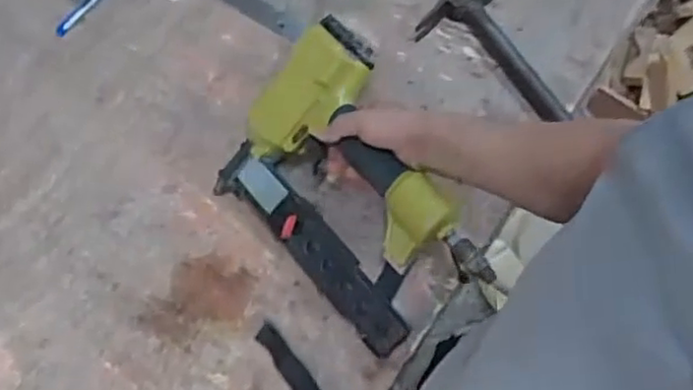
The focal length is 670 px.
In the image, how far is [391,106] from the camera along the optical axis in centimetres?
66.5

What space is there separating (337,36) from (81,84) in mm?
355

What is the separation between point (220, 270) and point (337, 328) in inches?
5.83

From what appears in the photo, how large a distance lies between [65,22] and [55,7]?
29 millimetres

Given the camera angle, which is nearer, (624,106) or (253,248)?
(253,248)

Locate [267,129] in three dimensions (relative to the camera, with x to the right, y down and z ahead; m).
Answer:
(-0.086, -0.071, 0.736)

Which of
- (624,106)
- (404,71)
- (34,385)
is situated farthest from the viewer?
(624,106)

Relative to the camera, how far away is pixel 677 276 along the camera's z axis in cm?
25.5

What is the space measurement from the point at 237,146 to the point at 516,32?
1.227 ft

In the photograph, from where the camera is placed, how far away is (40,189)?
812mm

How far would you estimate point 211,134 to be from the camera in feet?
2.682

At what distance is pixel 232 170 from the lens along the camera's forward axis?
779mm

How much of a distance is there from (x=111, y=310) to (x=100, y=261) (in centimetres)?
6.1

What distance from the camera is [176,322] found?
747 millimetres

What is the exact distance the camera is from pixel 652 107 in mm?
1391

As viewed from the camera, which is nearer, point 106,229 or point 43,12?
point 106,229

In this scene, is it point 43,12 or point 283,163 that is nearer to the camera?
point 283,163

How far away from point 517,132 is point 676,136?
11.46 inches

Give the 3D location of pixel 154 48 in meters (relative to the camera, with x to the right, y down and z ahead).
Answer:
(-0.244, -0.185, 0.858)

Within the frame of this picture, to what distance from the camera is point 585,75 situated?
818 millimetres

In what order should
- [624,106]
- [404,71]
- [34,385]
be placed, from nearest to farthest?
[34,385], [404,71], [624,106]

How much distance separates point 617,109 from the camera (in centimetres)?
143.7

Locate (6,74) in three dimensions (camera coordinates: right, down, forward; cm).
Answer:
(-42.9, -15.2, 85.7)
